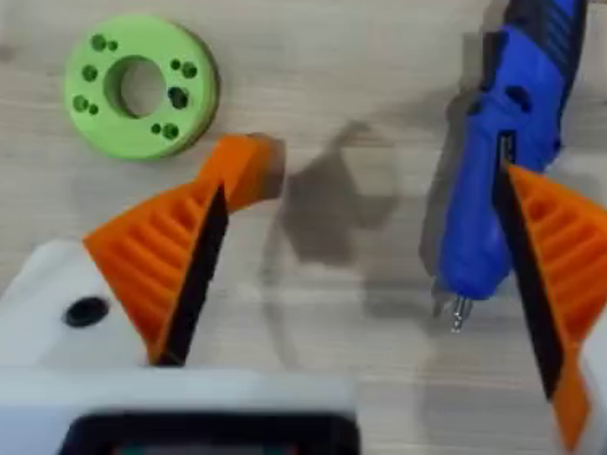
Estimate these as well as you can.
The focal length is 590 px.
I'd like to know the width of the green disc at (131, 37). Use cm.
approx. 9.1 centimetres
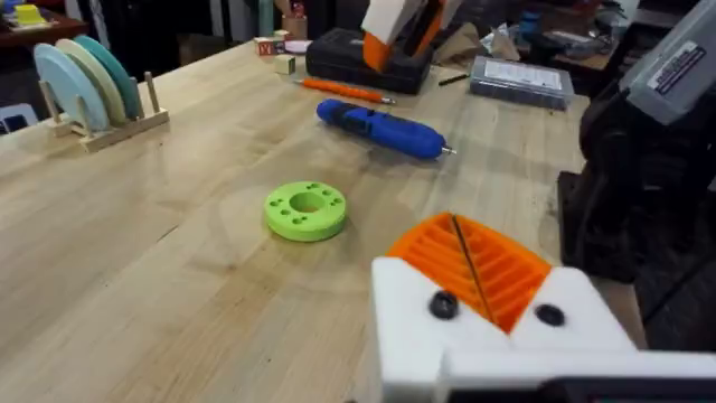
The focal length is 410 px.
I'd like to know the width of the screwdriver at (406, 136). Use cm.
approx. 4.3 centimetres
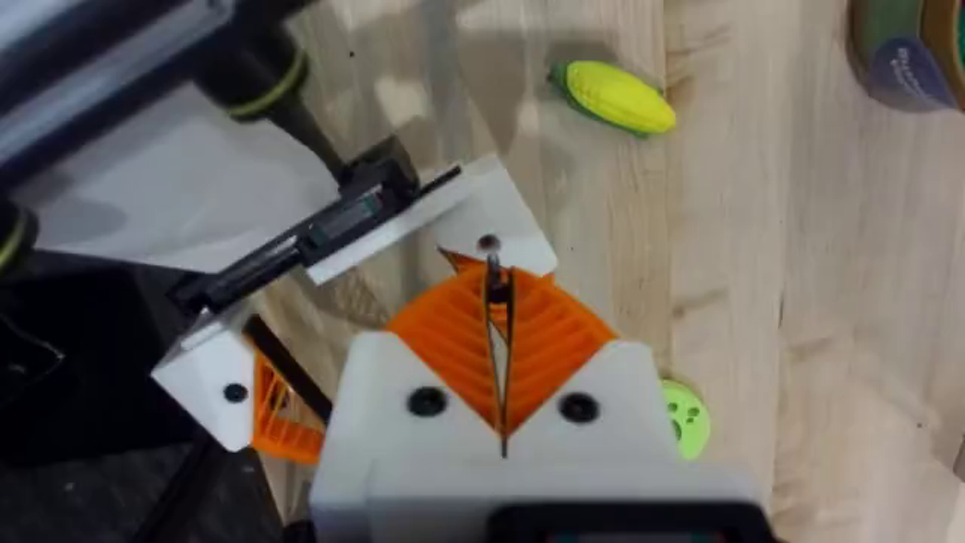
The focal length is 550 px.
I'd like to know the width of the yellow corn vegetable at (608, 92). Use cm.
approx. 3.4 centimetres
